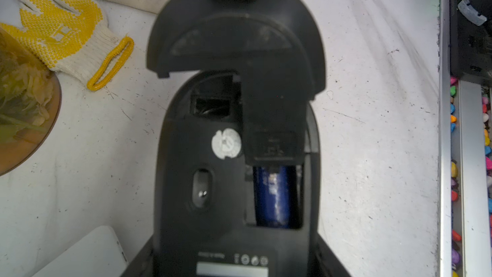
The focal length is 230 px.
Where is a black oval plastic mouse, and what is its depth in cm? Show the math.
Pixel: (182, 220)
Endpoints: (155, 194), (318, 199)
Size in pixels = √((318 − 155)² + (199 − 194)²) = 163 px
True size ≈ 5.5 cm
Distance = focal length × true size / size in pixels = 230 × 5.5 / 163 = 7.8 cm
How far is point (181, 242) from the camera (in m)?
0.073
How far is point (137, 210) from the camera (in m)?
0.217
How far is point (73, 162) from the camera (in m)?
0.239
